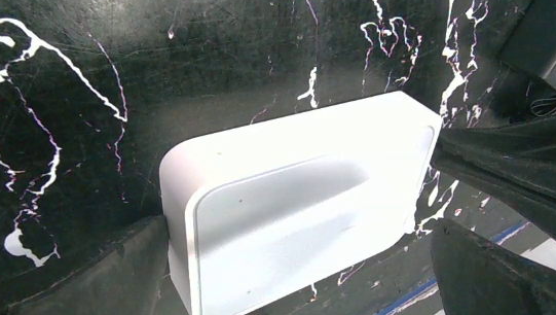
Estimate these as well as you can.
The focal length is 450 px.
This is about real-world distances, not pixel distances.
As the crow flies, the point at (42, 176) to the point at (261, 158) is 5.9 centimetres.
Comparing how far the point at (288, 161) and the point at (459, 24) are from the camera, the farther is the point at (459, 24).
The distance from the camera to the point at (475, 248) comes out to 11.0 centimetres.
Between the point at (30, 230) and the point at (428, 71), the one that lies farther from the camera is the point at (428, 71).
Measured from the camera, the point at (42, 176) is 12.2 centimetres away.
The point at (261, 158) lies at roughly 12.8 centimetres from the camera.
